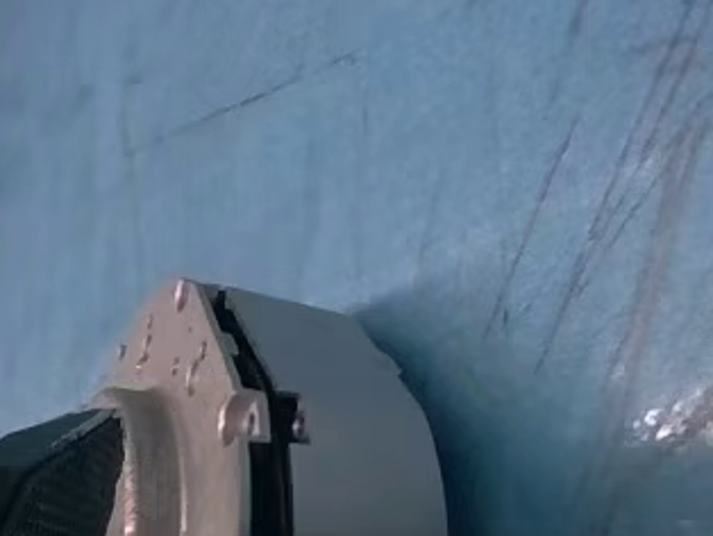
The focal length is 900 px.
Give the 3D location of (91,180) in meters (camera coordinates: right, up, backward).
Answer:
(-0.090, 0.029, -0.307)

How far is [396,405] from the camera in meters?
0.127

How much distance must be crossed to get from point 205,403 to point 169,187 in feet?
0.494

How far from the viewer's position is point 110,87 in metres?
0.306

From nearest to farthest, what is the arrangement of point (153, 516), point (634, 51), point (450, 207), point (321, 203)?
point (153, 516) → point (634, 51) → point (450, 207) → point (321, 203)

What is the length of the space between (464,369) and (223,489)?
5.2 cm

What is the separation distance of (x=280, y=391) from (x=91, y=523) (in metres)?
0.031

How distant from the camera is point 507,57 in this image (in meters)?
0.155

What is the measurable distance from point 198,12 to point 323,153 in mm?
88

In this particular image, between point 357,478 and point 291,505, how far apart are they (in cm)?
1.0

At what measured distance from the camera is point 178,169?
9.89 inches

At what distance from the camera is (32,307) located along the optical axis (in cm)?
33.7

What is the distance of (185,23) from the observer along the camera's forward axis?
265mm

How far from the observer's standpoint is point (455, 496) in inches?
5.72

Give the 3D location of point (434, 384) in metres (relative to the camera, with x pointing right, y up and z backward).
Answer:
(0.013, -0.020, -0.154)

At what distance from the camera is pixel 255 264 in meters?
0.210

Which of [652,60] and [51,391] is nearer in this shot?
[652,60]

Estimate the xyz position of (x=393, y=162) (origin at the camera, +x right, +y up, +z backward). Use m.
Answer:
(0.007, 0.020, -0.175)

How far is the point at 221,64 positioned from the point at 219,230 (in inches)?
1.83

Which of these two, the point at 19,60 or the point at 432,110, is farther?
the point at 19,60

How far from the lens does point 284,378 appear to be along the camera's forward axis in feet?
0.383

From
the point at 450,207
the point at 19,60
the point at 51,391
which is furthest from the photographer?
the point at 19,60

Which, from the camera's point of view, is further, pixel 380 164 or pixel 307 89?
pixel 307 89
